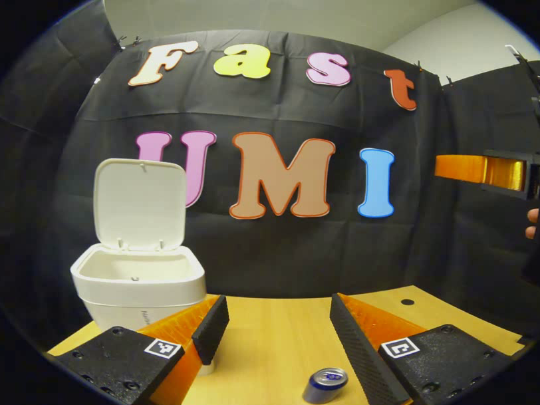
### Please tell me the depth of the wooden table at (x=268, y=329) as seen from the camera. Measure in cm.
about 47.7 cm

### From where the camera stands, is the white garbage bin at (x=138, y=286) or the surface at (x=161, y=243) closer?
the white garbage bin at (x=138, y=286)

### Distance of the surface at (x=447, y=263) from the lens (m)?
about 0.625 m

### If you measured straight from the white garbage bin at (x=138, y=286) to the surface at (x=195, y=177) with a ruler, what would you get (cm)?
about 49.1 cm

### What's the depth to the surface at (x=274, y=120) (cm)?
about 65.4 cm

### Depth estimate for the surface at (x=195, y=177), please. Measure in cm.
about 63.9 cm

